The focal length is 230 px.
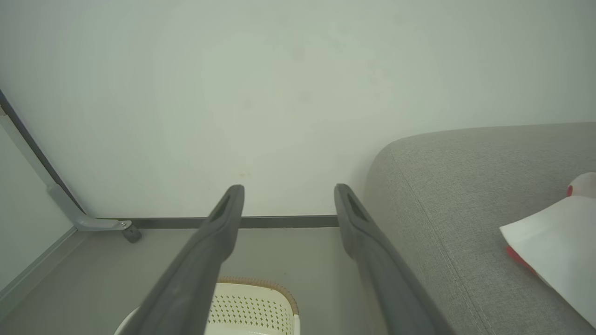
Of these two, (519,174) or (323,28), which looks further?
(323,28)

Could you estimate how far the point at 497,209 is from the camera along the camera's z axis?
24.9 cm

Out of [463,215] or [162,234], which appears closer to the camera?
[463,215]

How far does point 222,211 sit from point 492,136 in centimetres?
46.7

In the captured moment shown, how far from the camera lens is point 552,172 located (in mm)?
266

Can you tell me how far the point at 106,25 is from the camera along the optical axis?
0.487 metres

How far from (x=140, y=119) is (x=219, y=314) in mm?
535

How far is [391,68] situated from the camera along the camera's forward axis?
0.470m

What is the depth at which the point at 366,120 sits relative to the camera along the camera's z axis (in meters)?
0.539

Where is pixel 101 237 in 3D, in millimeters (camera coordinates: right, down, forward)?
(-740, 198, 854)

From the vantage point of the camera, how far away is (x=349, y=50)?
462 millimetres

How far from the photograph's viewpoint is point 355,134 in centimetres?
56.2

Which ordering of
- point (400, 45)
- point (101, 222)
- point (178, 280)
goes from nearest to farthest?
1. point (178, 280)
2. point (400, 45)
3. point (101, 222)

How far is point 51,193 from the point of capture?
0.739m

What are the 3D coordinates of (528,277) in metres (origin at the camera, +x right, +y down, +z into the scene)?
(0.195, 0.079, 0.187)

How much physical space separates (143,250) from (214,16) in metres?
0.737

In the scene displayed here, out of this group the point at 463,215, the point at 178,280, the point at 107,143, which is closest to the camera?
the point at 178,280

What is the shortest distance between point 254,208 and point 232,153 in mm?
198

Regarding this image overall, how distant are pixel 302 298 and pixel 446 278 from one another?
1.356ft

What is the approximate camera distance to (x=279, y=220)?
2.490 feet

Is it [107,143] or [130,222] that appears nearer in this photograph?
[107,143]

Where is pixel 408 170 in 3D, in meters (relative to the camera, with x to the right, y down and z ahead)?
(0.179, -0.022, 0.374)

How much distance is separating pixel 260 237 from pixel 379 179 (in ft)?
1.471
